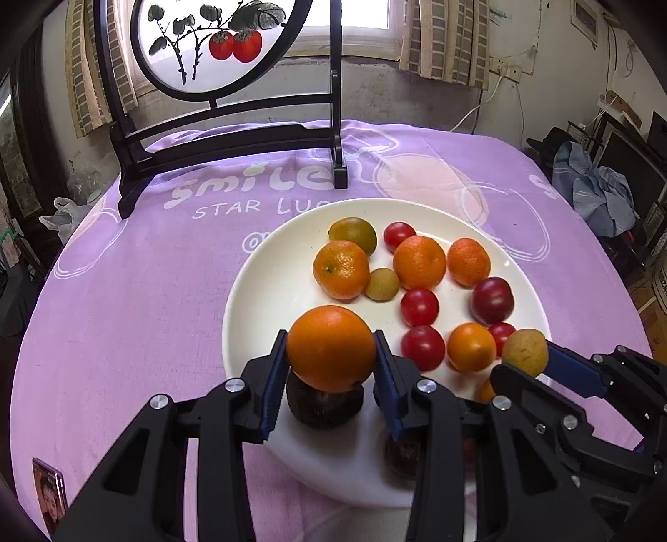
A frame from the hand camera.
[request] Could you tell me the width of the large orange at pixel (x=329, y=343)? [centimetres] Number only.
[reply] 3.6
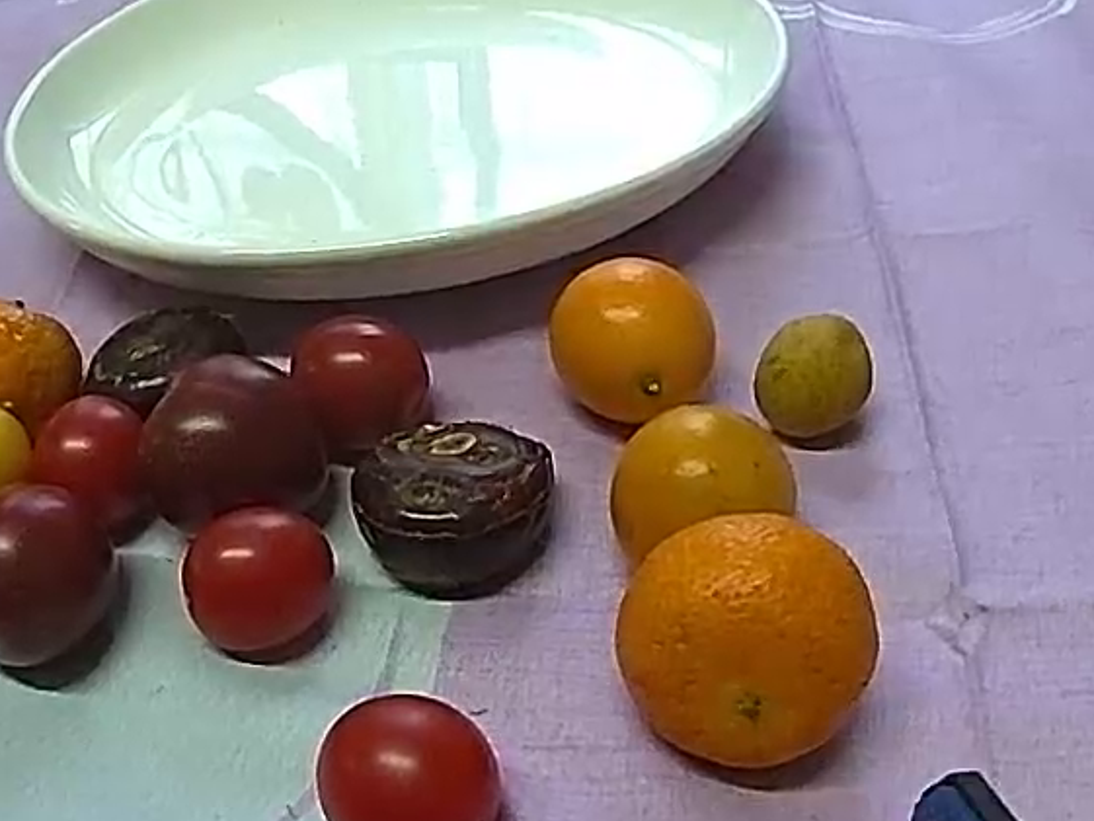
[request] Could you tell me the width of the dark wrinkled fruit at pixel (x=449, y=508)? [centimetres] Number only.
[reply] 3.9
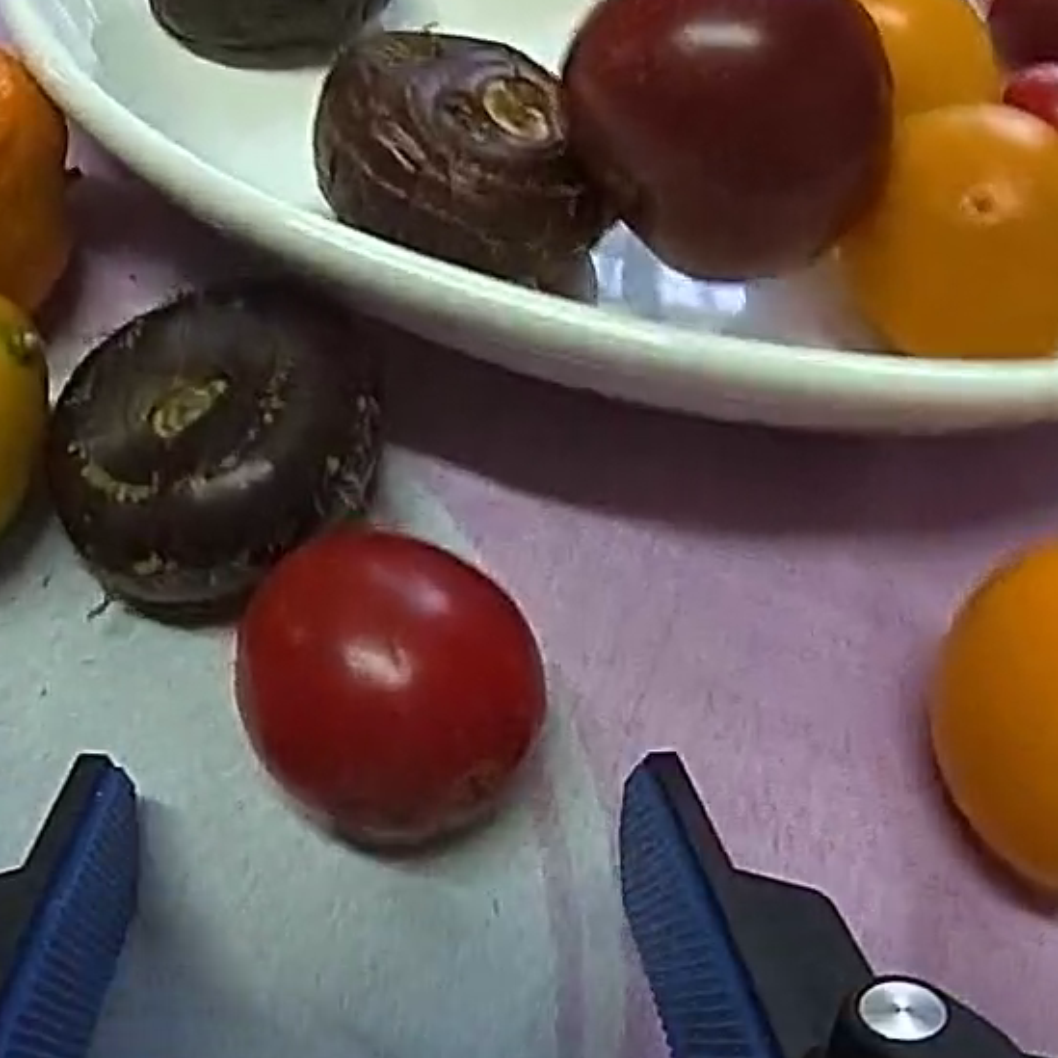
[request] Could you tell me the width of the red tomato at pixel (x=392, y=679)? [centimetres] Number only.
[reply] 3.1
